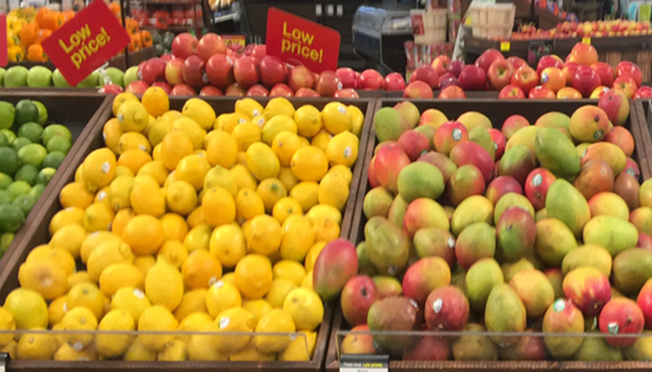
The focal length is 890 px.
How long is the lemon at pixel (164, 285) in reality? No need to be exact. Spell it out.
nine centimetres

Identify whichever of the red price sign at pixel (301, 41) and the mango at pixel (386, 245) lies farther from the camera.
the red price sign

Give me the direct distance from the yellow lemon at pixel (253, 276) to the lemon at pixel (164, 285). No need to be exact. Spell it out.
fifteen centimetres

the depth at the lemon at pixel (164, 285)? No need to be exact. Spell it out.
one hundred fifty-two centimetres

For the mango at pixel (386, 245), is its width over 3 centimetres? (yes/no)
yes

